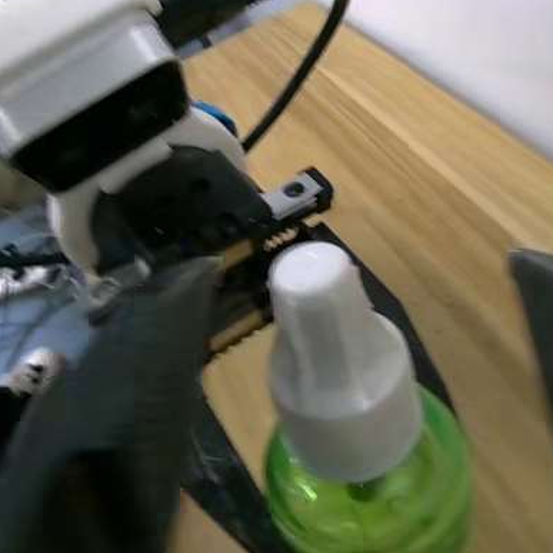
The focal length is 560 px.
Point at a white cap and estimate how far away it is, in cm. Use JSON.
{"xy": [340, 365], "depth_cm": 8.7}
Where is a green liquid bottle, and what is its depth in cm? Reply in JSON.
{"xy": [369, 476], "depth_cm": 9.6}
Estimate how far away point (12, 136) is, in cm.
10.6
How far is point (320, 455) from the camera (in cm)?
9.3
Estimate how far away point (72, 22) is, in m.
0.105
